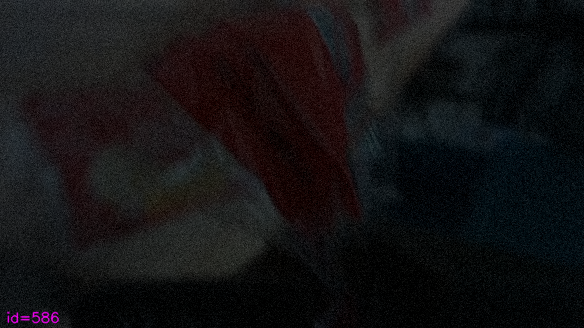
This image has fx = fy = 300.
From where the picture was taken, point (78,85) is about 18.5 cm away.
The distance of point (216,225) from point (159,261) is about 6.1 cm.
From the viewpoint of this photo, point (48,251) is 20.4 cm away.
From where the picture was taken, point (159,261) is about 26.8 cm away.
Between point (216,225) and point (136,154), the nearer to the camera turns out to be point (136,154).
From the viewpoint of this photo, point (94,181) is 20.3 cm away.
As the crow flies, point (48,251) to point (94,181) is 5.9 cm.
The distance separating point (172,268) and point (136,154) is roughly 12.7 cm.
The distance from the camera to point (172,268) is 28.0 cm.
